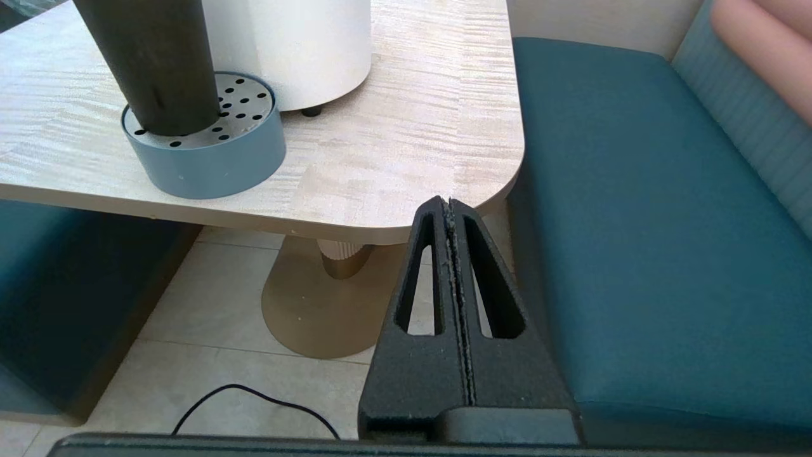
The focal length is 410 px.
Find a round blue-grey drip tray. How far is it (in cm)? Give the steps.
Location: (207, 164)
Edges: (142, 164), (279, 113)
Span in the image = √((279 − 142)² + (164 − 113)²) = 146 px
Real span ≈ 11.3 cm
Depth = focal length × real span ÷ span in the image = 410 × 11.3 ÷ 146 = 31.7 cm
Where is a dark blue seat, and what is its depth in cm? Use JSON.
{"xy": [663, 256], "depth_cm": 71.5}
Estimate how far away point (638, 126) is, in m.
0.987
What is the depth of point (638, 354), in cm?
58.7
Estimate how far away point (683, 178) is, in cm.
86.3
